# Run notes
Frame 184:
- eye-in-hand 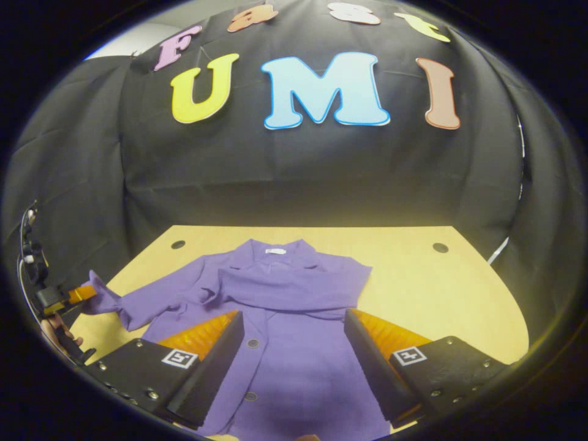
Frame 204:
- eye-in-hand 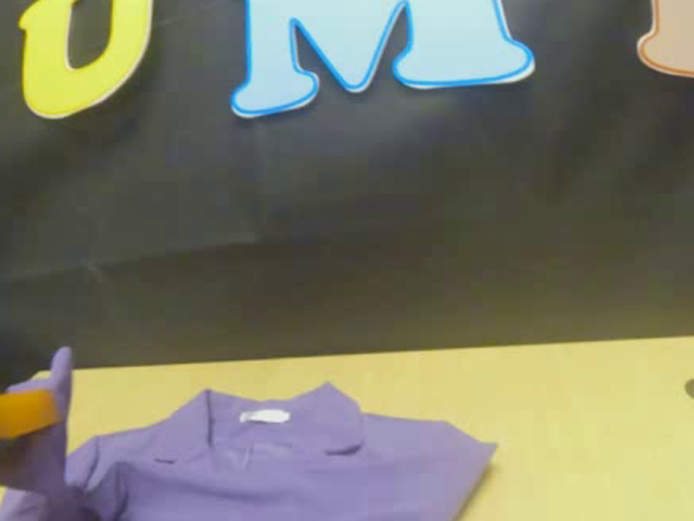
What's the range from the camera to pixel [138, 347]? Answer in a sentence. Pixel [138, 347] appears at a camera distance of 28.8 in.
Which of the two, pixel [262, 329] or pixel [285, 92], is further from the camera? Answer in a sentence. Checking pixel [262, 329] against pixel [285, 92], the farther from the camera turns out to be pixel [262, 329].
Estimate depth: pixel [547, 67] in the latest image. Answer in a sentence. From where the picture was taken, pixel [547, 67] in the latest image is about 19.6 in away.
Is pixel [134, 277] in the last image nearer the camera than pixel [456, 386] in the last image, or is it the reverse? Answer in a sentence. In the comparison between pixel [134, 277] in the last image and pixel [456, 386] in the last image, the closer to the camera is pixel [456, 386] in the last image.
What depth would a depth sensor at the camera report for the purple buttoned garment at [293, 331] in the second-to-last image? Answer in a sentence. The estimated depth of the purple buttoned garment at [293, 331] in the second-to-last image from the camera is 11.1 in.
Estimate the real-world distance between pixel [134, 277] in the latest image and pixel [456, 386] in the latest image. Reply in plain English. Straight-line distance, pixel [134, 277] in the latest image to pixel [456, 386] in the latest image: 18.9 in.
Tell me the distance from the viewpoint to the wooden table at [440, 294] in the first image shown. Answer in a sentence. The distance from the camera to the wooden table at [440, 294] in the first image shown is 12.1 in.
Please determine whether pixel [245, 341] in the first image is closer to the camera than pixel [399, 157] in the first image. Yes.
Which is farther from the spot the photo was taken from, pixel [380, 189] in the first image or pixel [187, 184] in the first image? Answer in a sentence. Out of pixel [380, 189] in the first image and pixel [187, 184] in the first image, the one further from the camera is pixel [187, 184] in the first image.
